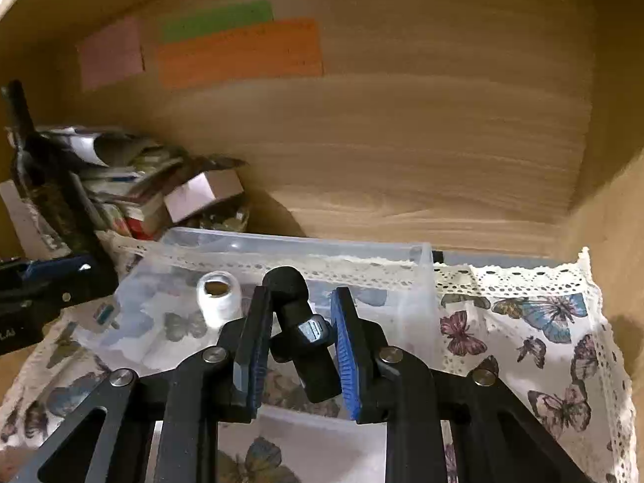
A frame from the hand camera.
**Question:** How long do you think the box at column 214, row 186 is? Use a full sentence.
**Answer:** From one end to the other, the box at column 214, row 186 is roughly 9.6 centimeters.

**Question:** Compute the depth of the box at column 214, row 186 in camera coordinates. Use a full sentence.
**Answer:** Relative to the camera, the box at column 214, row 186 sits at a depth of 33.0 centimeters.

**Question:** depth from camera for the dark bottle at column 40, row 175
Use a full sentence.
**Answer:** The camera is separated from the dark bottle at column 40, row 175 by 24.4 centimeters.

